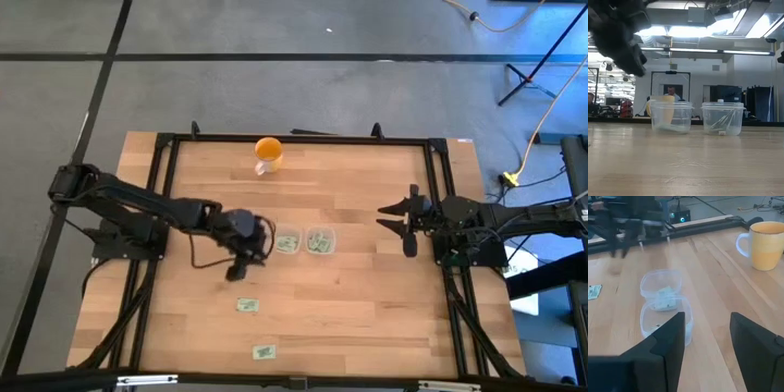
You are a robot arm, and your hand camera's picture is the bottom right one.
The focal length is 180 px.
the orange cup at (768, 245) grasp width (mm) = 102
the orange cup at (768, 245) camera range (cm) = 40.8
